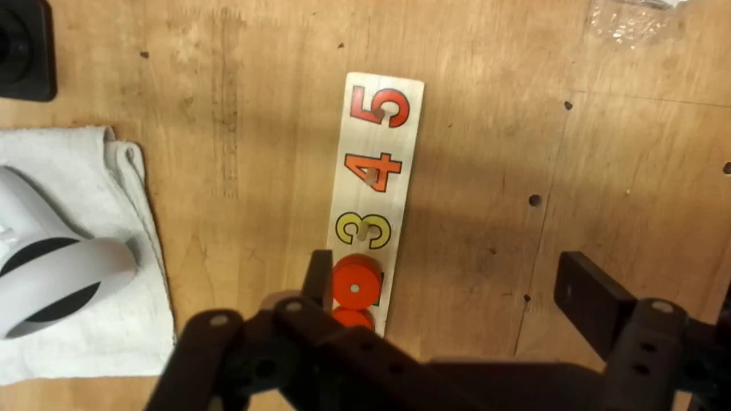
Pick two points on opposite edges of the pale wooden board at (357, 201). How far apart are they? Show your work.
True size ≈ 5.2 cm
Endpoints: (332, 198), (403, 208)
Size in the image = √((403 − 332)² + (208 − 198)²) = 72 px
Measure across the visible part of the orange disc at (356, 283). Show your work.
True size ≈ 3.9 cm
Endpoints: (356, 254), (356, 309)
Size in the image = 309 − 254 = 55 px
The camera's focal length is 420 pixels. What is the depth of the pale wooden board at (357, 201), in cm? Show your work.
Distance = focal length × true size ÷ size in the image = 420 × 5.2 ÷ 72 = 30.3 cm
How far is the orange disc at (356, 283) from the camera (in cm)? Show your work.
Distance = focal length × true size ÷ size in the image = 420 × 3.9 ÷ 55 = 29.8 cm
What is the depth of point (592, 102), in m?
0.289
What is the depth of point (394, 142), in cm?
29.4
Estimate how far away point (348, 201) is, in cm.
30.7
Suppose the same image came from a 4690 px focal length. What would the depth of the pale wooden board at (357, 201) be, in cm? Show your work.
Distance = focal length × true size ÷ size in the image = 4690 × 5.2 ÷ 72 = 338.7 cm
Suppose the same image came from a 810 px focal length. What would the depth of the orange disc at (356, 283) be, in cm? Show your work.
Distance = focal length × true size ÷ size in the image = 810 × 3.9 ÷ 55 = 57.4 cm
